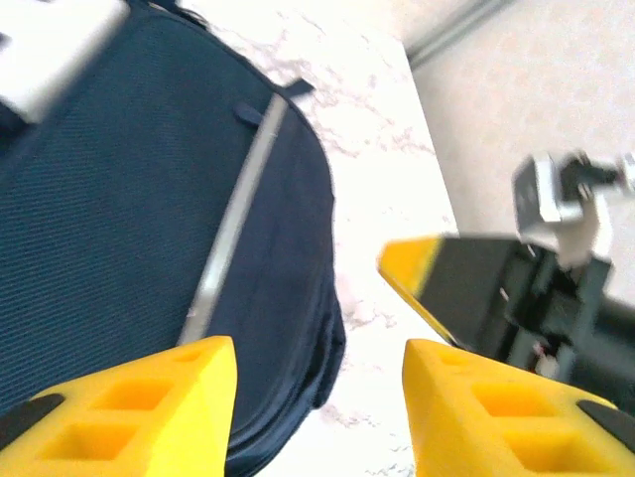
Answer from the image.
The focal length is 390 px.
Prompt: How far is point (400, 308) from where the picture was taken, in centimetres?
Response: That's 49.8 centimetres.

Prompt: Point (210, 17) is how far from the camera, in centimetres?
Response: Estimated at 42.2 centimetres.

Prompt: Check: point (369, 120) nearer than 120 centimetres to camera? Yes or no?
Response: Yes

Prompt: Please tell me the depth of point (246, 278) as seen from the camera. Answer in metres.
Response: Depth: 0.219 metres.

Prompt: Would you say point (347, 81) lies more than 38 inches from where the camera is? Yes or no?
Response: No

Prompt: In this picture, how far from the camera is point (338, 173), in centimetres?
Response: It's about 49.3 centimetres away.

